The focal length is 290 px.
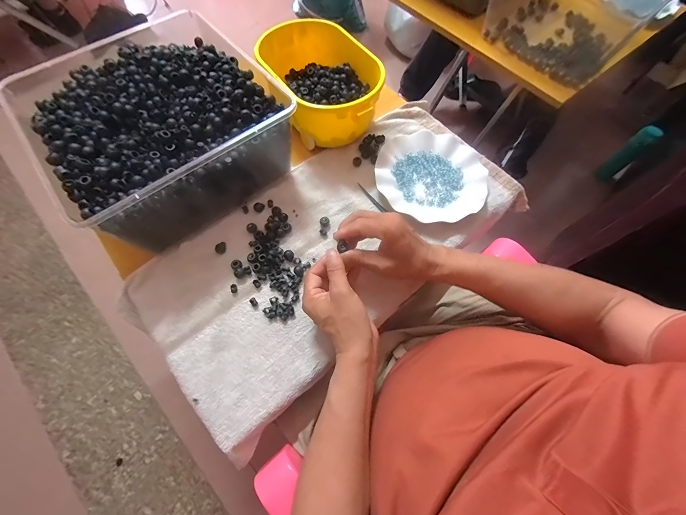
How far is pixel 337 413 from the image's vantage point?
31.0cm

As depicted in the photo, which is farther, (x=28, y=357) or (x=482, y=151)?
(x=482, y=151)

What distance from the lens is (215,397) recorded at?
0.372 m

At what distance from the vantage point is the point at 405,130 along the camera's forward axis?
1.810ft

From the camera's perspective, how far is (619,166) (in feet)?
3.633

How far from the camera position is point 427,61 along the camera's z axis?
3.820 ft

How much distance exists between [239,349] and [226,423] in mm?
87

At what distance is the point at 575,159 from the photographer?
1174 millimetres

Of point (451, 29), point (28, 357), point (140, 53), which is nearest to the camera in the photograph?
point (140, 53)

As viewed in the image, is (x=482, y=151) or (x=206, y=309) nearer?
(x=206, y=309)

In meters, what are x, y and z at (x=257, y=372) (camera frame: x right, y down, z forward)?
(-0.112, 0.150, 0.383)

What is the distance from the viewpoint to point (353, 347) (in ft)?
1.086

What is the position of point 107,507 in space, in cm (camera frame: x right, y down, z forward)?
(-56.8, 60.4, 71.1)

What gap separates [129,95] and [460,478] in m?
0.612

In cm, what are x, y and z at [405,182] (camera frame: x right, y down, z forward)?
(10.7, -12.8, 50.2)

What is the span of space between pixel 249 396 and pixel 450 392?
0.244m

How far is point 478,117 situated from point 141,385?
4.945 feet

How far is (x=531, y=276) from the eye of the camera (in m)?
0.366

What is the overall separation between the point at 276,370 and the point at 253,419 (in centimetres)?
6.2

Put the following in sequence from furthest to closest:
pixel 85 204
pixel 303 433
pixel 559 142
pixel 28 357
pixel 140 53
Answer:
pixel 559 142 > pixel 28 357 > pixel 140 53 > pixel 303 433 > pixel 85 204

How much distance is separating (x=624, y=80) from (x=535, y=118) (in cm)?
59.4

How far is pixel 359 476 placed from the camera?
0.302m

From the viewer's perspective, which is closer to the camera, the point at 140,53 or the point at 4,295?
the point at 140,53
